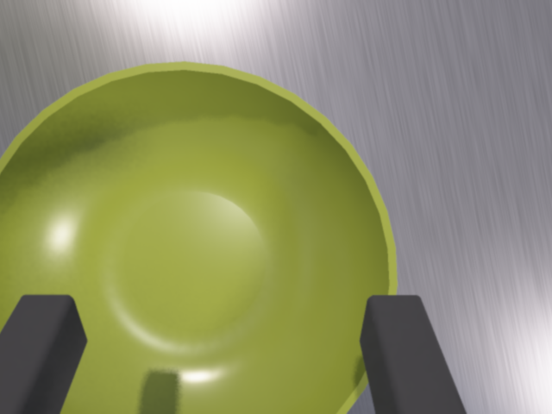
Question: does the surface at (65, 105) sit closer to the lens than the surface at (335, 47) does
Answer: yep

Question: How far away from the viewer does the bowl near (189, 243) sit? Measure in centimetres. Number only.
Answer: 20.2

Question: what is distance of the surface at (503, 11) to the camera
Measure in centimetres. Number only.
Answer: 20.7

Question: Is distance camera to the surface at (361, 116) smaller than 26 cm?
Answer: yep

Question: Give an estimate of the distance between the bowl near (189, 243) and the surface at (361, 116). Measure in centimetres. Number only.
Answer: 9.6

